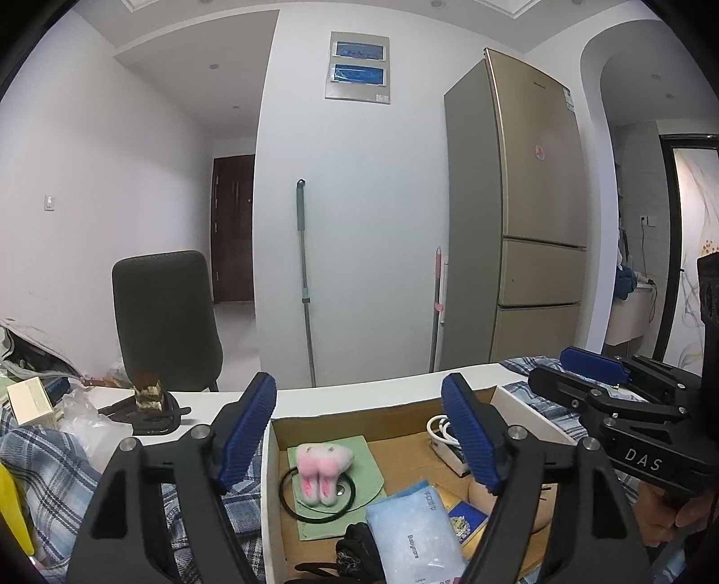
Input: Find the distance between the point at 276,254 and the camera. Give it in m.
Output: 1.22
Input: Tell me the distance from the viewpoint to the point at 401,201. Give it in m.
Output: 1.25
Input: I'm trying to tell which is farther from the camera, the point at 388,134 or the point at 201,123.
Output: point at 201,123
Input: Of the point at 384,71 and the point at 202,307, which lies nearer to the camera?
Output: point at 202,307
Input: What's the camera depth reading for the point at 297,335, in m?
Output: 1.32
